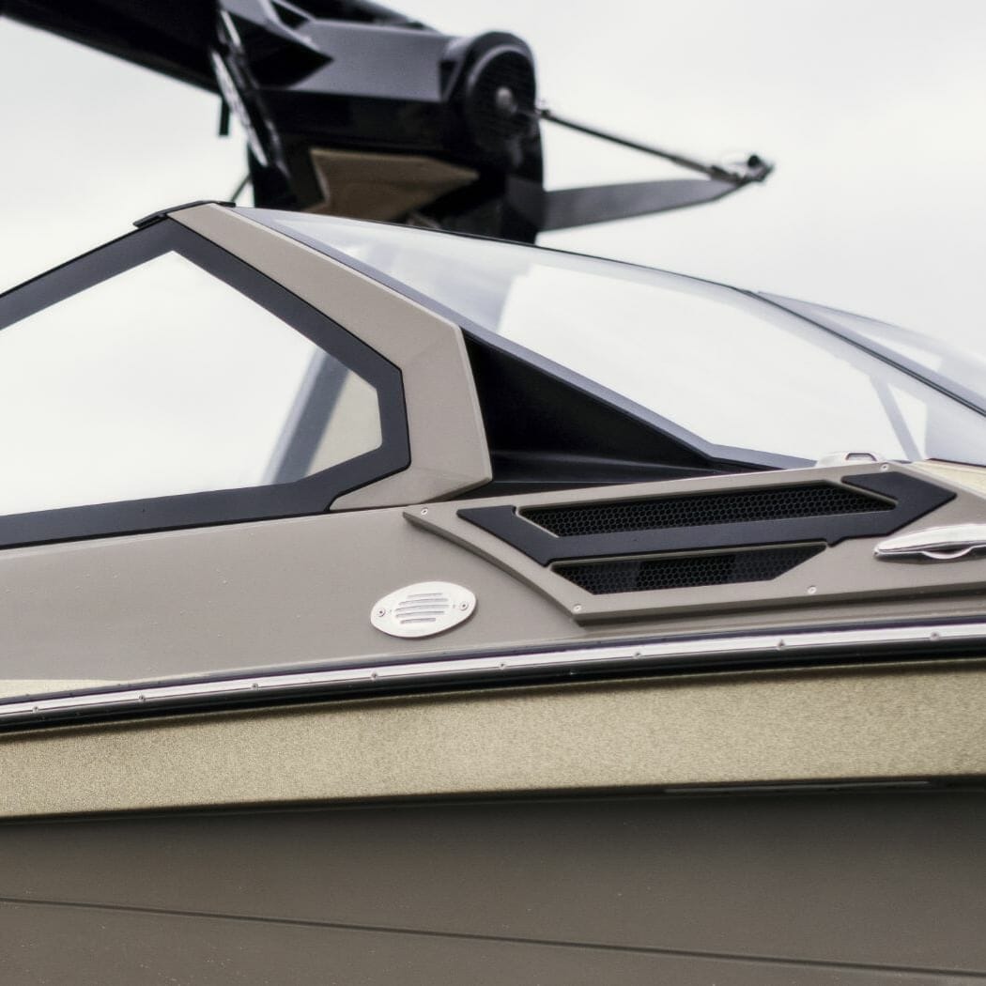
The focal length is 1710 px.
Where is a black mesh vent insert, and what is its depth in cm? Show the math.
Location: (704, 510)
Opposite edges: (527, 518), (890, 504)
Size in the image = sqrt((890 - 527)^2 + (518 - 504)^2) = 363 px
Actual size ≈ 34.0 cm
Distance from the camera = focal length * actual size / size in the image = 1710 * 34.0 / 363 = 160.2 cm
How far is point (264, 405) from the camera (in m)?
1.891
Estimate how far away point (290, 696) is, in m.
1.591
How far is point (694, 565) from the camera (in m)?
1.569
